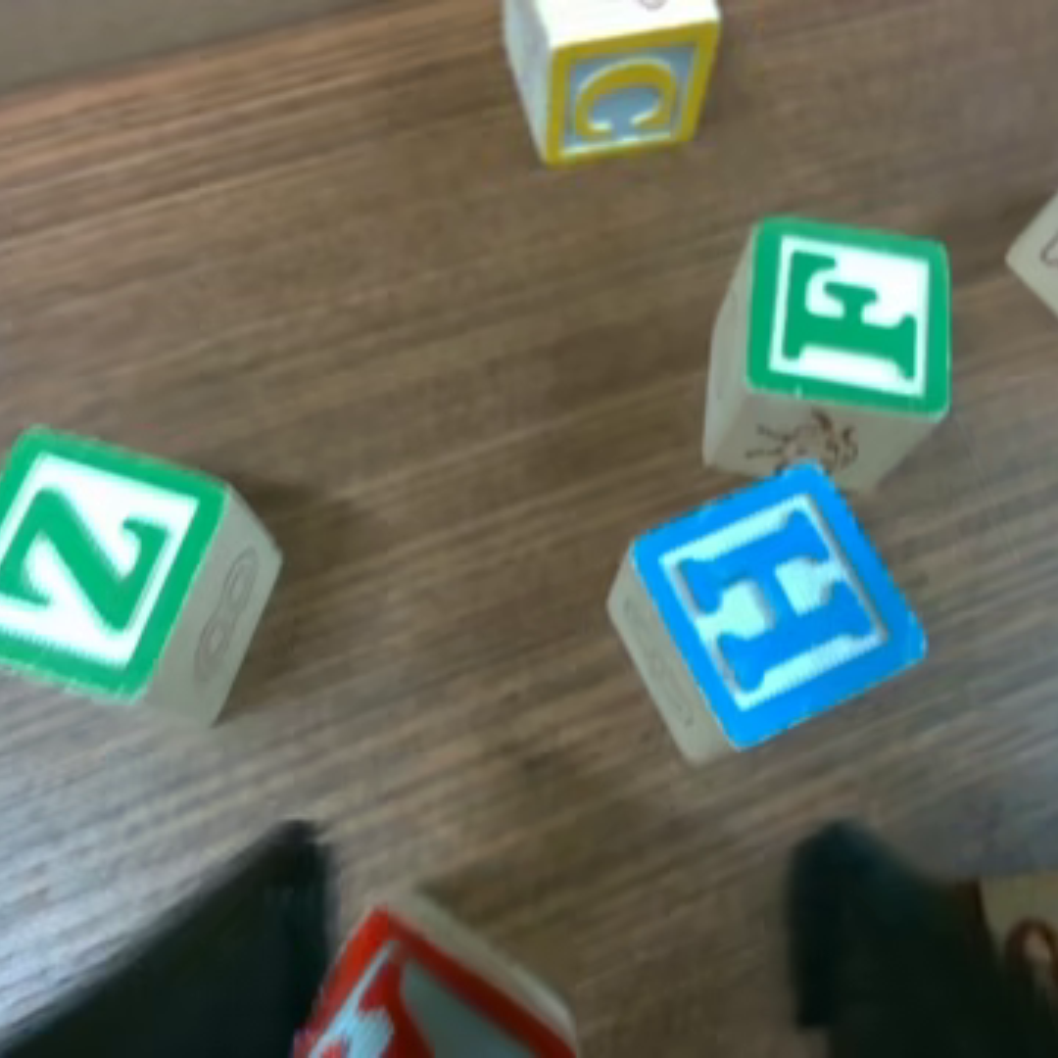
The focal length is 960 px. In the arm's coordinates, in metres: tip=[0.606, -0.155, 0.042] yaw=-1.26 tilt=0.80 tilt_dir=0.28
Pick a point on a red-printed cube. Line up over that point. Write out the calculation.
Red-printed cube: pixel (430, 1009)
Where the gripper would land: (557, 870)
Error right in the image ~ -0.014 m
Error up in the image ~ -0.015 m
Image right, in the arm's axes = (cos(yaw), sin(yaw)) = (cos(-1.26), sin(-1.26)) = (0.306, -0.952)
Image up, in the arm's axes = (-sin(yaw), cos(yaw)) = (0.952, 0.306)
Move = error right * image right + error up * image up = -0.014 * (0.306, -0.952) + (-0.015) * (0.952, 0.306) = (-0.019, 0.009) m
Goal = tip + move = (0.606, -0.155) + (-0.019, 0.009) = (0.587, -0.146) m
Distance to move = sqrt((-0.019)**2 + 0.009**2) = 0.021 m
Lined up before moving (within 0.02 m)? 0.021 >= 0.02, so no
